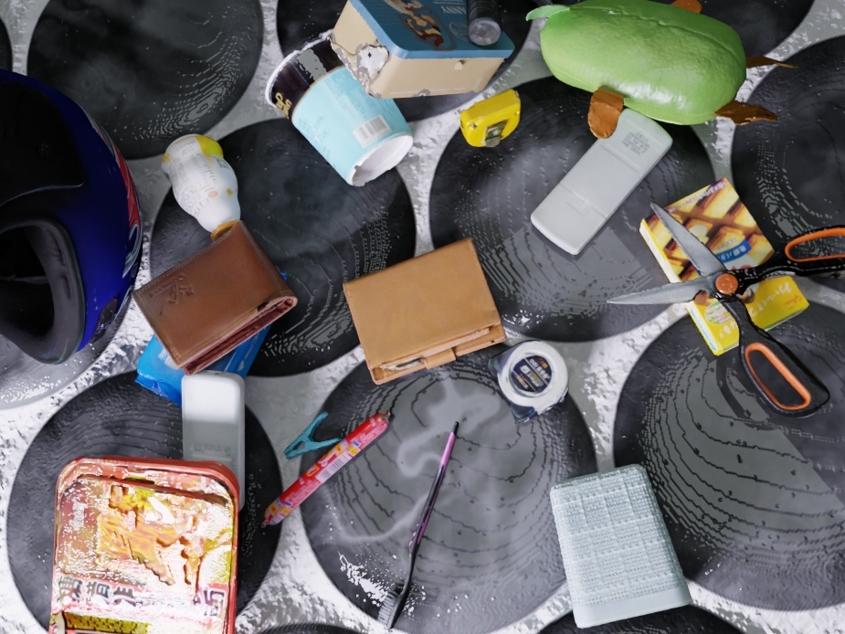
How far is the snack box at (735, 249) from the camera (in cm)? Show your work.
Opposite edges: (688, 194), (770, 329)
Real span across the view ≈ 14.2 cm
Apparent span = √((770 − 688)² + (329 − 194)²) = 158 px
Focal length ≈ 840 px
Depth = focal length × real span ÷ apparent span = 840 × 14.2 ÷ 158 = 75.5 cm
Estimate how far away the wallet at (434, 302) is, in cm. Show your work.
Opposite edges: (357, 336), (489, 288)
Real span across the view ≈ 13.1 cm
Apparent span = √((489 − 357)² + (336 − 288)²) = 140 px
Depth = focal length × real span ÷ apparent span = 840 × 13.1 ÷ 140 = 78.6 cm
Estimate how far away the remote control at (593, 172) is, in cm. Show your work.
Opposite edges: (655, 121), (550, 241)
Real span across the view ≈ 15.2 cm
Apparent span = √((655 − 550)² + (241 − 121)²) = 159 px
Depth = focal length × real span ÷ apparent span = 840 × 15.2 ÷ 159 = 80.3 cm
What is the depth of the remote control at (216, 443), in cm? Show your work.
Opposite edges: (239, 376), (239, 510)
Real span across the view ≈ 12.0 cm
Apparent span = 510 − 376 = 134 px
Depth = focal length × real span ÷ apparent span = 840 × 12.0 ÷ 134 = 75.2 cm
